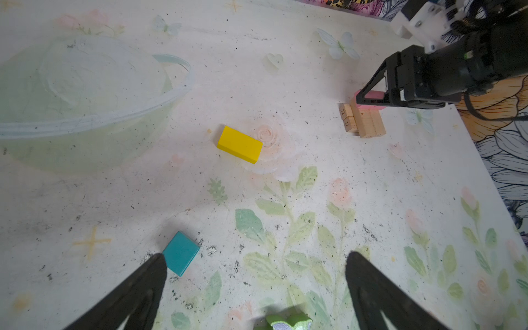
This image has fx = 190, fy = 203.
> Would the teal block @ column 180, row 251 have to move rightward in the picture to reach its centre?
yes
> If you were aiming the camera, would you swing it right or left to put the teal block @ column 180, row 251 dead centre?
left
